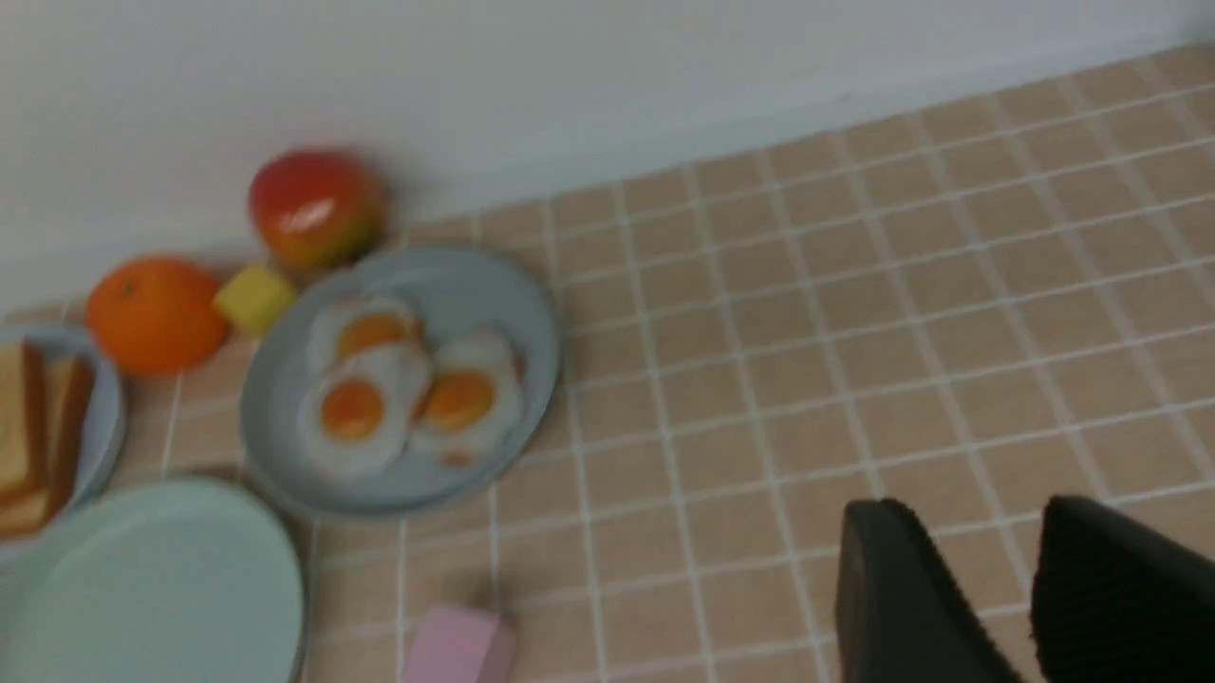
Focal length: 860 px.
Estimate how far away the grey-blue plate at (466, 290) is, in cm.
49.7
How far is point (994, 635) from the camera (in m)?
0.37
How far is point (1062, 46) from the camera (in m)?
0.54
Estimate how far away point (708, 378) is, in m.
0.47
